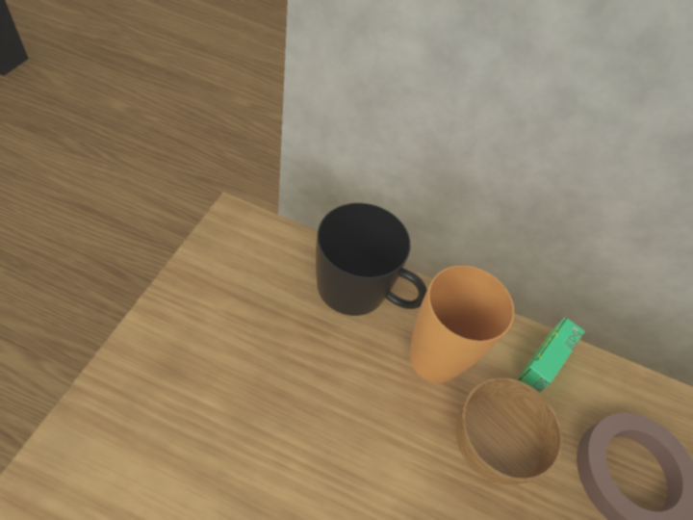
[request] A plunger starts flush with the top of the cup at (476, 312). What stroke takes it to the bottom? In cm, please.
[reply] around 11.6 cm
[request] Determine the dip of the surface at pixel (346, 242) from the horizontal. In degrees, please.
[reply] around 83 deg
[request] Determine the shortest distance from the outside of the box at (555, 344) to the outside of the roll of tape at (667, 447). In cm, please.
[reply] around 5.9 cm
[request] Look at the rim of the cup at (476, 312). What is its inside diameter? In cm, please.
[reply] around 7.7 cm
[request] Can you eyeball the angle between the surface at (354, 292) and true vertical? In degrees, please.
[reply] around 4 deg
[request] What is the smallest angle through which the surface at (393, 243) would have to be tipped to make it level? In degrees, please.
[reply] around 86 deg
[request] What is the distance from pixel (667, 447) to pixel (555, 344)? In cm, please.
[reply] around 14.2 cm
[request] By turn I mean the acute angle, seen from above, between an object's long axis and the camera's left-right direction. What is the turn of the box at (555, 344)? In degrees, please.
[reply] around 49 deg
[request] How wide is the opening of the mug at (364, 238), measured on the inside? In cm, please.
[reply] around 9.5 cm
